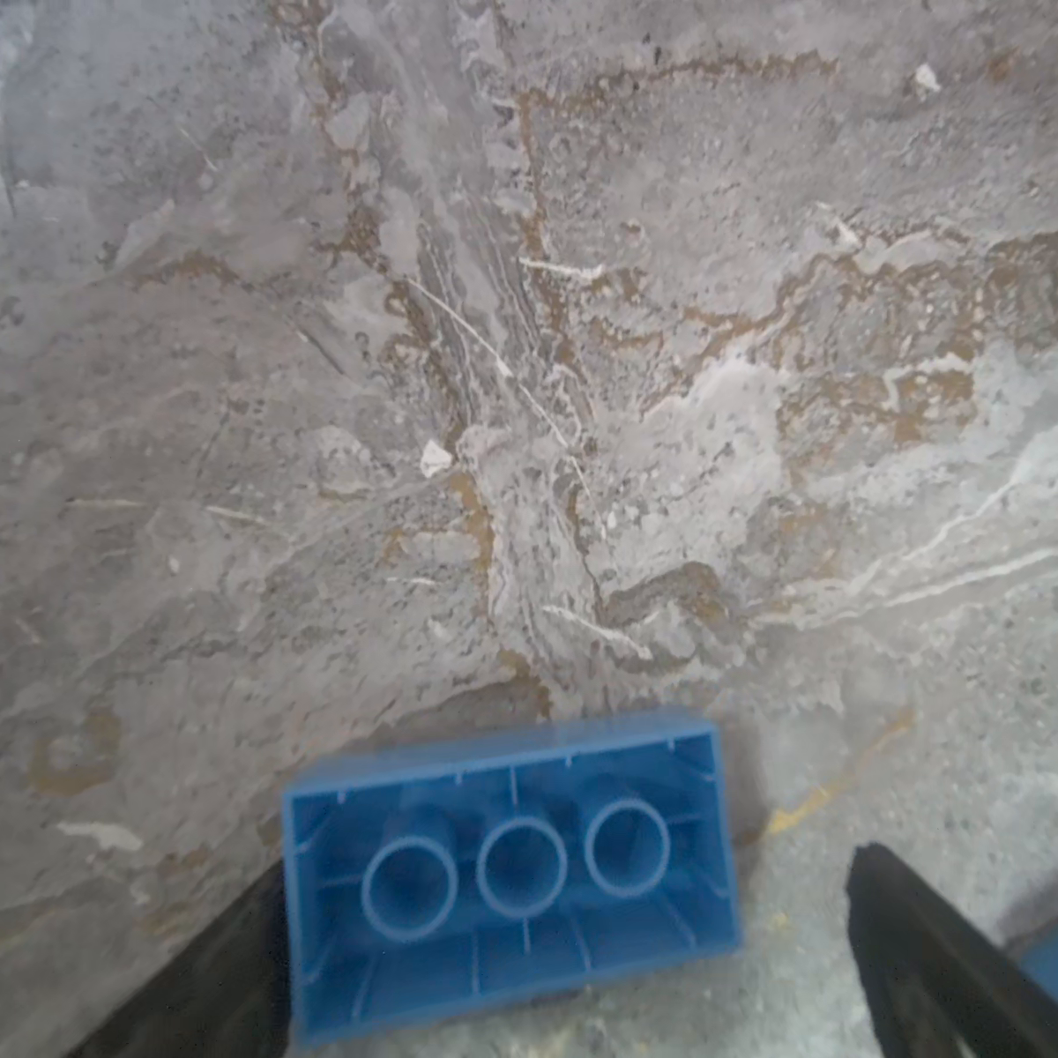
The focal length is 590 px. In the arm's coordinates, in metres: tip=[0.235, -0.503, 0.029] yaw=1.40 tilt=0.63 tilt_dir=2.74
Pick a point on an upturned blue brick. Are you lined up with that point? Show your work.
Upturned blue brick: pixel (511, 871)
Spot straight below the gripper: (583, 875)
Gap right in the image ≈ -0.012 m
Gap up in the image ≈ 0.003 m
Image right, in the arm's axes = (cos(yaw), sin(yaw)) = (cos(1.40), sin(1.40)) = (0.170, 0.985)
Image up, in the arm's axes = (-sin(yaw), cos(yaw)) = (-0.985, 0.170)
Move = gap right × image right + gap up × image up = -0.012 × (0.170, 0.985) + 0.003 × (-0.985, 0.170) = (-0.005, -0.011) m
Target = tip + move = (0.235, -0.503) + (-0.005, -0.011) = (0.230, -0.514) m
Distance to move = √((-0.005)² + (-0.011)²) = 0.012 m
Lined up (within 0.02 m)? 0.012 < 0.02, so yes
